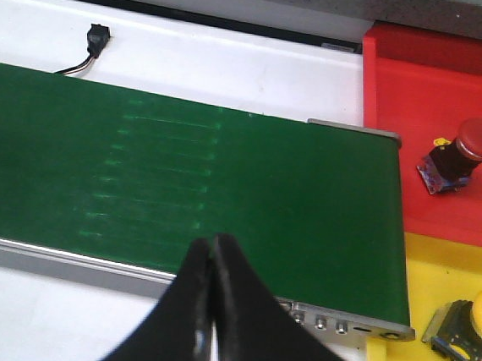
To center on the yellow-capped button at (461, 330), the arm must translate right.
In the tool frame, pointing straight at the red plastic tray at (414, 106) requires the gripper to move down.
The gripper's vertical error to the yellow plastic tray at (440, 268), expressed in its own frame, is 14.5 cm down.
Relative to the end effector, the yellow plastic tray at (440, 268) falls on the right.
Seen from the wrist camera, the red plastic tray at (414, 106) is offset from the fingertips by 21.8 cm right.
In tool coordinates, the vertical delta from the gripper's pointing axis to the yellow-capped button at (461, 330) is 14.9 cm down.
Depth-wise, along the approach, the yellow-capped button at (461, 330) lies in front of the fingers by 13.7 cm.
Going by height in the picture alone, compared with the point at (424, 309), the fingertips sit higher.
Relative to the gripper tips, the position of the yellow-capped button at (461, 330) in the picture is lower.
